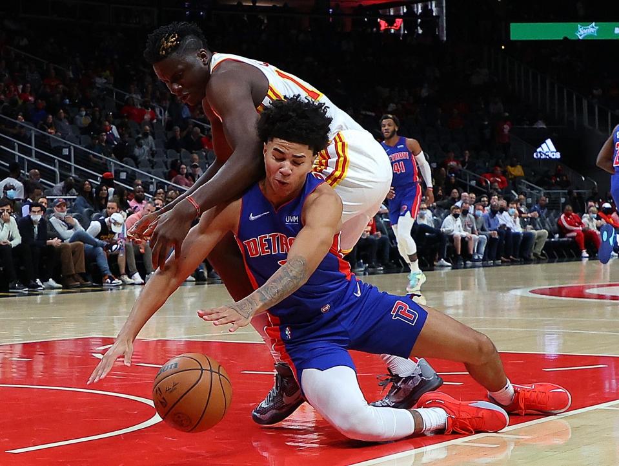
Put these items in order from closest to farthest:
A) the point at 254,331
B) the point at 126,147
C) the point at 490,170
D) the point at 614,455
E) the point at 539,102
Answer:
the point at 614,455 < the point at 254,331 < the point at 126,147 < the point at 490,170 < the point at 539,102

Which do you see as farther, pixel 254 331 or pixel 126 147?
pixel 126 147

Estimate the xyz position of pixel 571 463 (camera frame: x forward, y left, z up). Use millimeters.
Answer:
(3100, -857, -751)

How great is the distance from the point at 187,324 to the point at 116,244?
534 cm

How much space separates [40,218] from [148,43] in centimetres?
875

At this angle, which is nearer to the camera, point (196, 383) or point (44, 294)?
point (196, 383)

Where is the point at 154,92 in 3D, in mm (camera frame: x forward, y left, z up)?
(20250, 3309, 2992)

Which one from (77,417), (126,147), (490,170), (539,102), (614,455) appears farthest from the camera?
(539,102)

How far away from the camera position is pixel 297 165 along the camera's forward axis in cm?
359

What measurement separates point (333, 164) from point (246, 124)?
58cm

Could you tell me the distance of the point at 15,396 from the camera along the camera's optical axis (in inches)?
180

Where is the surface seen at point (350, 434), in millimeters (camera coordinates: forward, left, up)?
(3406, -148, -724)

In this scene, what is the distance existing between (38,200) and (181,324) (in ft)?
17.5

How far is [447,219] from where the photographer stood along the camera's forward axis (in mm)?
17703

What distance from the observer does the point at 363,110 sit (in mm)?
24516

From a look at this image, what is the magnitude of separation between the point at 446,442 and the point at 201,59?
72.5 inches

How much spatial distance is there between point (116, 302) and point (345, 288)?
23.1 ft

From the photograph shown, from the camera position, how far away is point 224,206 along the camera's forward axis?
12.2 feet

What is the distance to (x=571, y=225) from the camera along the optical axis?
2188 cm

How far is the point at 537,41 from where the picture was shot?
3000cm

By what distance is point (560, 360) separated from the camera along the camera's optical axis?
18.2ft

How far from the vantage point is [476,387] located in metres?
4.65

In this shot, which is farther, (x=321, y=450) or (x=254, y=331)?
(x=254, y=331)
